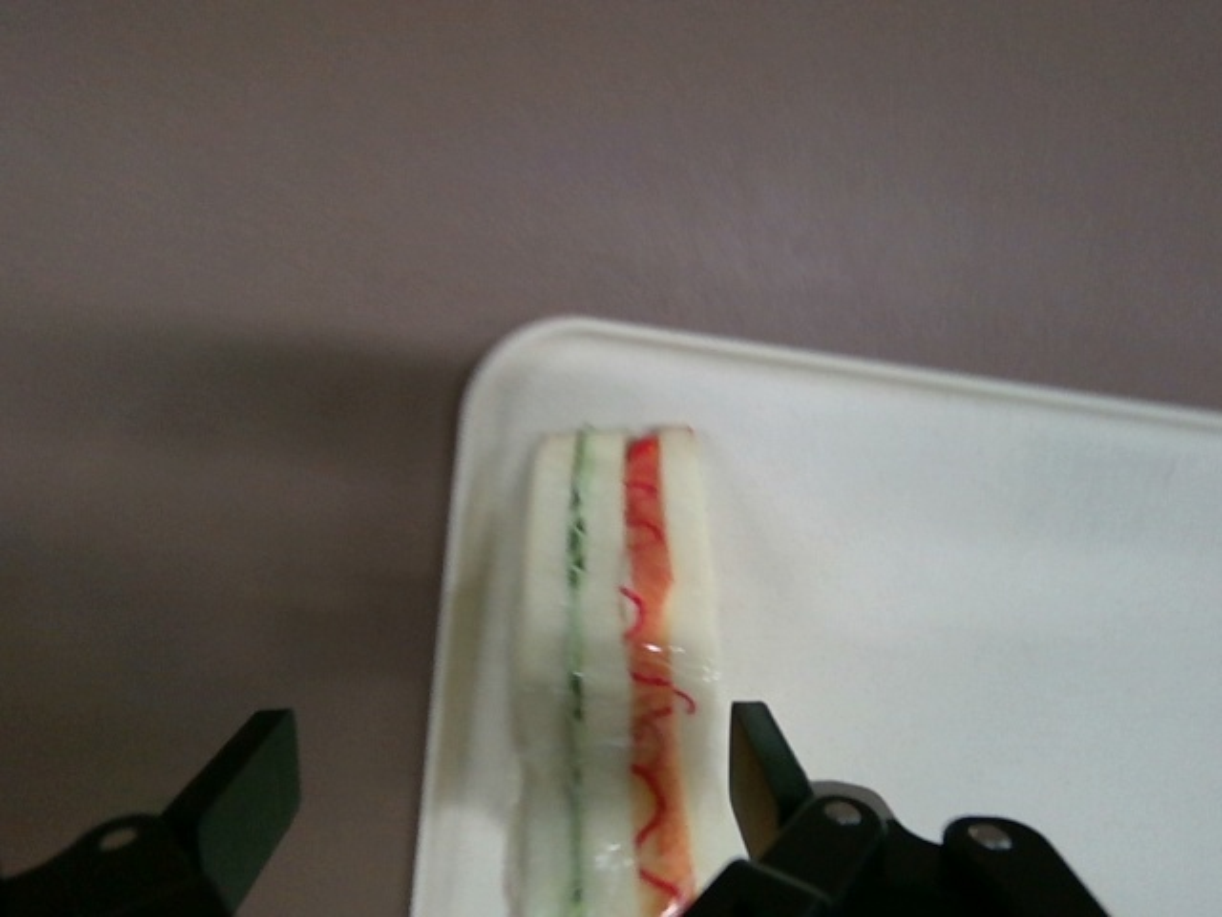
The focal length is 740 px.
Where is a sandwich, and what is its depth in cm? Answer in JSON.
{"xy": [611, 631], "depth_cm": 18.3}
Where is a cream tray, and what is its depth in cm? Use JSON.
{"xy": [955, 575], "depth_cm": 24.8}
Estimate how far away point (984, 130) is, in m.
0.22
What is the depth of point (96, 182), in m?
0.22
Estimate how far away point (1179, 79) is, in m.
0.22
